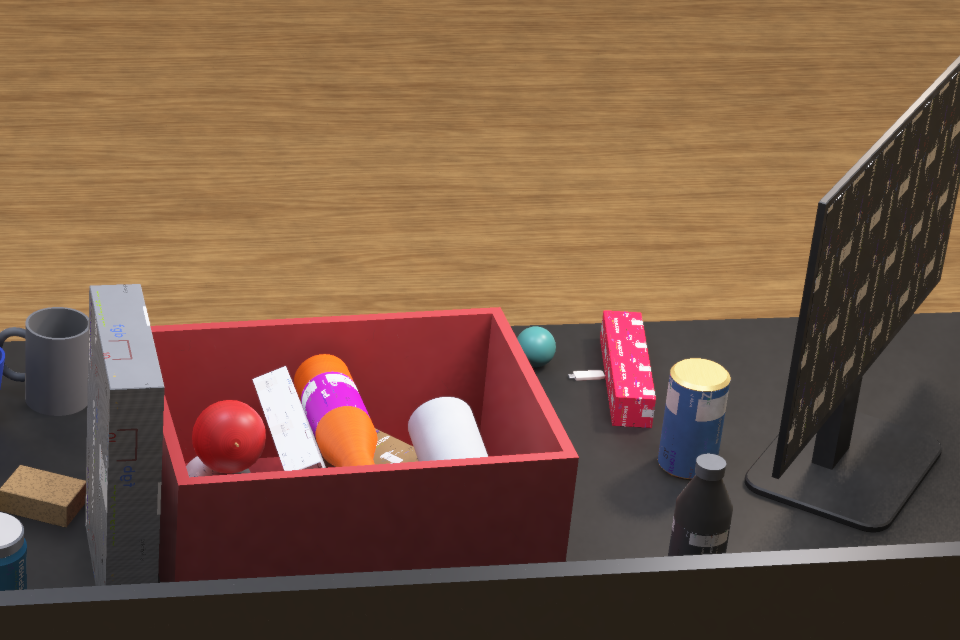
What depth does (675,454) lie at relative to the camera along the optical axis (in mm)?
2912

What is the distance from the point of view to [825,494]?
2.908 metres

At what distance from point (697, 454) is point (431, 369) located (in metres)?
0.307

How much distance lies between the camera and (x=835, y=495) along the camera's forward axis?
290.8 centimetres

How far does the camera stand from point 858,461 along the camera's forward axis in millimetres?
2973

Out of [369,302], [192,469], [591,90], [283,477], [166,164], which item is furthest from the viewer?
[591,90]

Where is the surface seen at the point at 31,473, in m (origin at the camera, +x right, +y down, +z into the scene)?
(-0.469, 0.161, 2.776)

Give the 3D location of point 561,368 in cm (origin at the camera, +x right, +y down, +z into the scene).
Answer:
(9.6, 5.7, 311.2)

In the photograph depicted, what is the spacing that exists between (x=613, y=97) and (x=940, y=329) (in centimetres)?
202.2

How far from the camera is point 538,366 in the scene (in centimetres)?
309.6

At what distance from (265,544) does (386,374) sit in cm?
34.3

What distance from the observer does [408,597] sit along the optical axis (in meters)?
2.162

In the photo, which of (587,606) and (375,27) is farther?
(375,27)

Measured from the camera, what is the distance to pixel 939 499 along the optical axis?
2.938m

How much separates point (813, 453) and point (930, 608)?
677mm

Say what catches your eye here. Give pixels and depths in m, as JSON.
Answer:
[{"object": "bottle", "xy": [335, 411], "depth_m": 2.705}, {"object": "box", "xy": [123, 438], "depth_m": 2.476}]

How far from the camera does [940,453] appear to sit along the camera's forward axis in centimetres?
300.9

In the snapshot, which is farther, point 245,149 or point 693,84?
point 693,84
